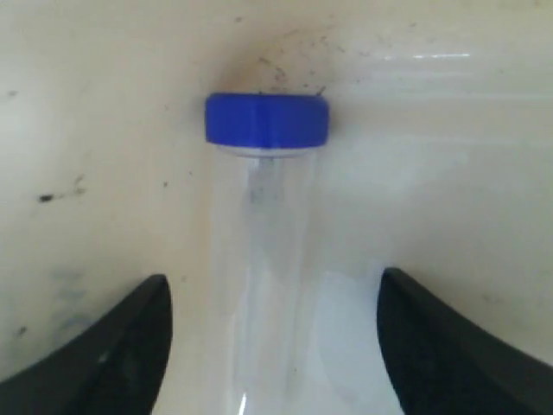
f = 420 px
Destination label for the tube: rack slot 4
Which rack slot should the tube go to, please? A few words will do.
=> Rack slot 4
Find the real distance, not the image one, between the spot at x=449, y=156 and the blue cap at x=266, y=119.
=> Best guess: 50 mm.
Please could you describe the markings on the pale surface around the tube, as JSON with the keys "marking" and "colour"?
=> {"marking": "scattered specks and smudges", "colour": "dark"}
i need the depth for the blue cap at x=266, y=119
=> I'd say 96 mm.
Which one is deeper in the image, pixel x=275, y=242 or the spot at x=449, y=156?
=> Probably pixel x=275, y=242.
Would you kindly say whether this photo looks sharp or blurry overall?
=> Somewhat blurry overall
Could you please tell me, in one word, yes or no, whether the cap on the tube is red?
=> No
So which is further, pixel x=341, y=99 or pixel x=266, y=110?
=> Pixel x=341, y=99 sits farther back.
